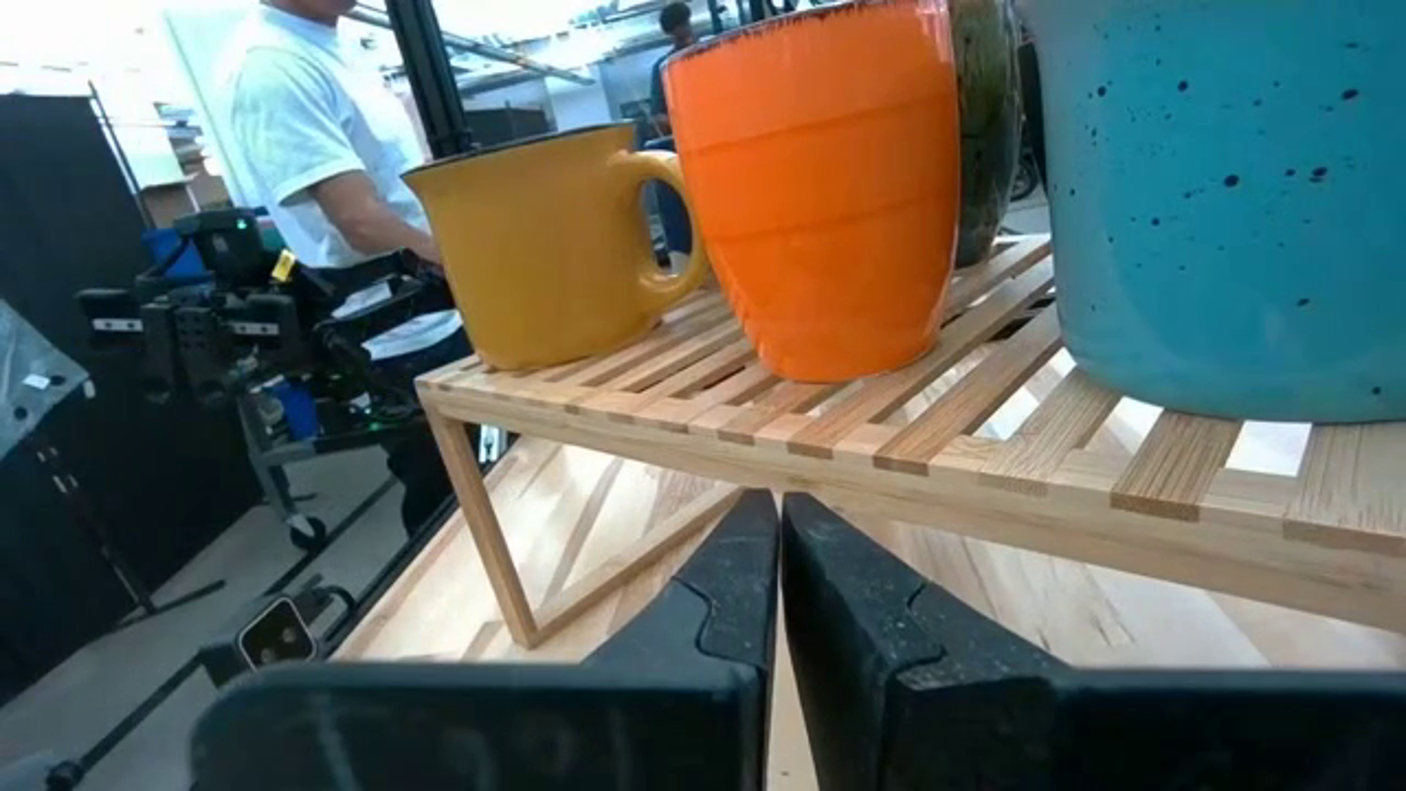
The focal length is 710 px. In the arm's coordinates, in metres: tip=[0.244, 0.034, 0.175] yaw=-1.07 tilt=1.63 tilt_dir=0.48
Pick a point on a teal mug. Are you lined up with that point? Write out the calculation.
Teal mug: at (1231, 198)
Spot straight below the gripper: below the picture
Error right in the picture ≈ 0.102 m
Error up in the picture ≈ 0.046 m
Picture right, in the arm's axes = (cos(yaw), sin(yaw)) = (cos(-1.07), sin(-1.07)) = (0.480, -0.877)
Picture up, in the arm's axes = (-sin(yaw), cos(yaw)) = (0.877, 0.480)
Move = error right · picture right + error up · picture up = 0.102 · (0.480, -0.877) + 0.046 · (0.877, 0.480) = (0.089, -0.067) m
New position = tip + move = (0.244, 0.034) + (0.089, -0.067) = (0.333, -0.033) m
Distance to move = √(0.089² + (-0.067)²) = 0.111 m
Lined up (within 0.02 m)? 0.111 ≥ 0.02, so no
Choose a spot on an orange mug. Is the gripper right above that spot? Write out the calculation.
Orange mug: at (824, 187)
Spot straight below the gripper: below the picture
Error right in the picture ≈ 0.033 m
Error up in the picture ≈ 0.115 m
Picture right, in the arm's axes = (cos(yaw), sin(yaw)) = (cos(-1.07), sin(-1.07)) = (0.480, -0.877)
Picture up, in the arm's axes = (-sin(yaw), cos(yaw)) = (0.877, 0.480)
Move = error right · picture right + error up · picture up = 0.033 · (0.480, -0.877) + 0.115 · (0.877, 0.480) = (0.117, 0.026) m
New position = tip + move = (0.244, 0.034) + (0.117, 0.026) = (0.361, 0.060) m
Distance to move = √(0.117² + 0.026²) = 0.120 m
Lined up (within 0.02 m)? 0.120 ≥ 0.02, so no
